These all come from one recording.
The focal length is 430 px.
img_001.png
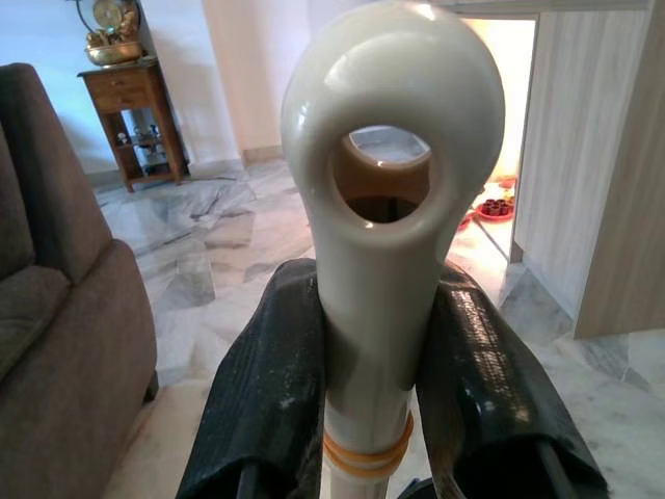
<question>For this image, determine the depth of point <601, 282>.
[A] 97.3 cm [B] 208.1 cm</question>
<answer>[A]</answer>
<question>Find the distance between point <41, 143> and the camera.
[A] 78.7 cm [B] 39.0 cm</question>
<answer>[A]</answer>
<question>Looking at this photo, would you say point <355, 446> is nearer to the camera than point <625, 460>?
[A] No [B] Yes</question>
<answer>[B]</answer>
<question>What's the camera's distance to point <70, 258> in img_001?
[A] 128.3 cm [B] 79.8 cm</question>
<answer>[B]</answer>
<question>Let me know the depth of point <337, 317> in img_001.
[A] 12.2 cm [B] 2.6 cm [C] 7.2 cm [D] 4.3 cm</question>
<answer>[C]</answer>
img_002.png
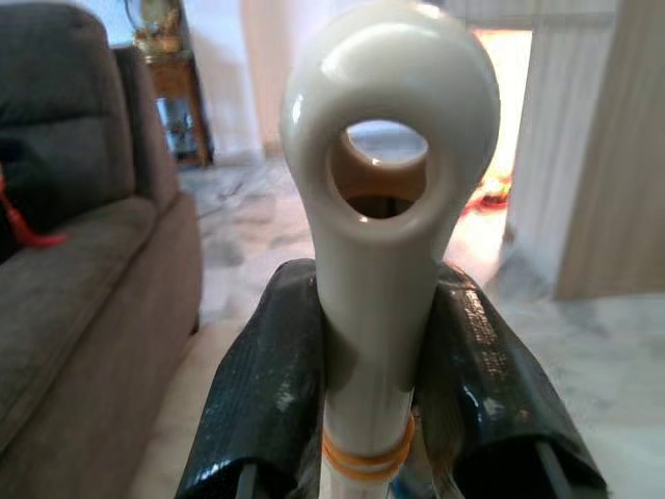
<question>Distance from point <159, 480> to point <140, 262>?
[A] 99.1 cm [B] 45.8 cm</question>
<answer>[B]</answer>
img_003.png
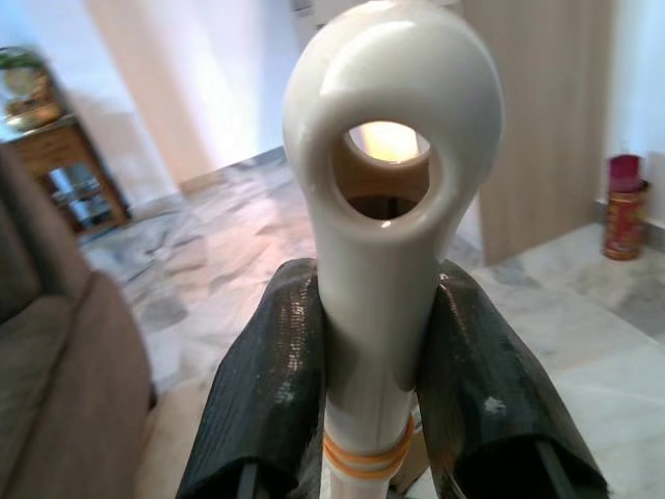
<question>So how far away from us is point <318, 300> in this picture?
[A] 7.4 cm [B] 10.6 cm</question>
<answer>[A]</answer>
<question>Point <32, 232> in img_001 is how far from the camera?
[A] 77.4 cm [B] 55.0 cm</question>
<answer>[A]</answer>
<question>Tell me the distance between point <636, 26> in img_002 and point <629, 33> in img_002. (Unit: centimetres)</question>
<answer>1.4 cm</answer>
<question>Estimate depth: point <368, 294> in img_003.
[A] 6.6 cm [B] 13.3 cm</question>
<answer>[A]</answer>
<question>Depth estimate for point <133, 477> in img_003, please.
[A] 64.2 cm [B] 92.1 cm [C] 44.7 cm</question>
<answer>[B]</answer>
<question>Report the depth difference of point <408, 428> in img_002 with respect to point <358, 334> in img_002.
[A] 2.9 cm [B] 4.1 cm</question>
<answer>[A]</answer>
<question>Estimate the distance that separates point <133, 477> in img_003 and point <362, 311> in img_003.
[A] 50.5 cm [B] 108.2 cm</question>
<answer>[B]</answer>
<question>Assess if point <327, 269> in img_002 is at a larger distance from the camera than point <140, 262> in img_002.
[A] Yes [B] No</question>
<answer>[B]</answer>
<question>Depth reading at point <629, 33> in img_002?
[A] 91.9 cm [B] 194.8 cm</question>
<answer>[A]</answer>
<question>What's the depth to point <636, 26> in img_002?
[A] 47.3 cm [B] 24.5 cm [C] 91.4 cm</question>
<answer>[C]</answer>
